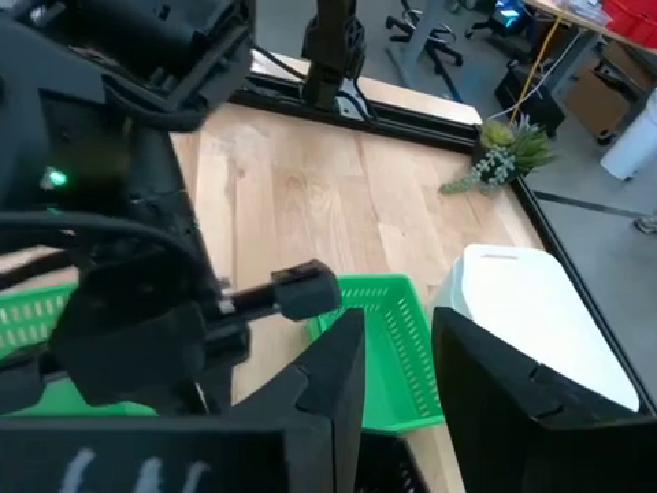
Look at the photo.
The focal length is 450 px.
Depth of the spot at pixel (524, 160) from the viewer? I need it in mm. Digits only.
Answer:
687
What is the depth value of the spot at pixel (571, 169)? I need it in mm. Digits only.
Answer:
2683
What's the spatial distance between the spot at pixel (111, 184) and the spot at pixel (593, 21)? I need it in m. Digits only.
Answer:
2.809
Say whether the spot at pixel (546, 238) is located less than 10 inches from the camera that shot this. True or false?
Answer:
false
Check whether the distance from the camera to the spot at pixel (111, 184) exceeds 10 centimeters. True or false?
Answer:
true
